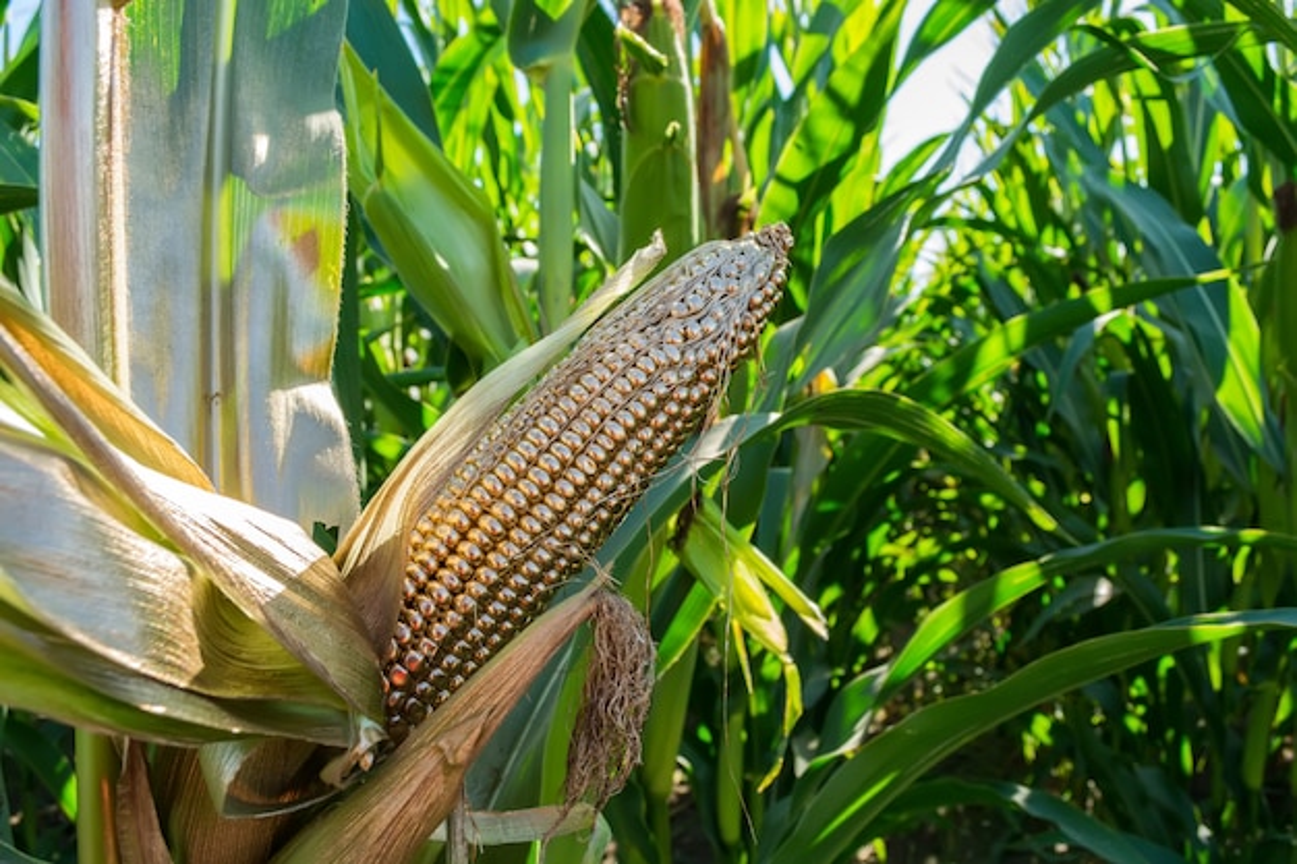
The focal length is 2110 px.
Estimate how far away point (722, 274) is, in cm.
62.4
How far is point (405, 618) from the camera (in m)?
0.610
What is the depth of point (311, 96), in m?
0.656
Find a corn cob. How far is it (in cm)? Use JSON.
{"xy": [570, 467], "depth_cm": 61.3}
